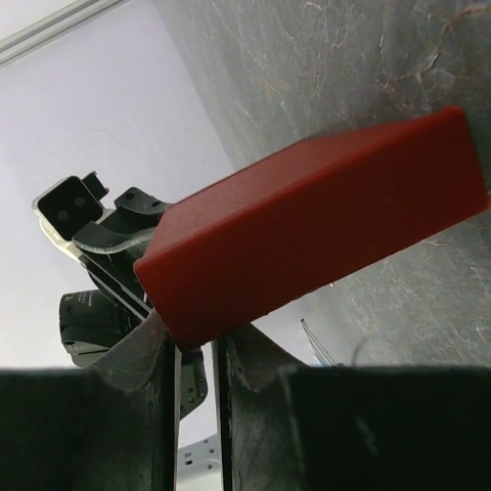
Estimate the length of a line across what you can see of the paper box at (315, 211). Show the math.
Actual size ≈ 8.1 cm
Endpoints: (147, 291), (470, 139)
Apparent size = √((470 − 147)² + (291 − 139)²) = 357 px
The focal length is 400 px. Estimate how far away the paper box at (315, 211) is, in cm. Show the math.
Depth = focal length × actual size ÷ apparent size = 400 × 8.1 ÷ 357 = 9.1 cm
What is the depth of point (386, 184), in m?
0.092
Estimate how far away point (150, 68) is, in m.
0.776
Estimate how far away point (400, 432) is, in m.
0.031
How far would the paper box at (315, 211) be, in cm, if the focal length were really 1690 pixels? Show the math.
Depth = focal length × actual size ÷ apparent size = 1690 × 8.1 ÷ 357 = 38.3 cm
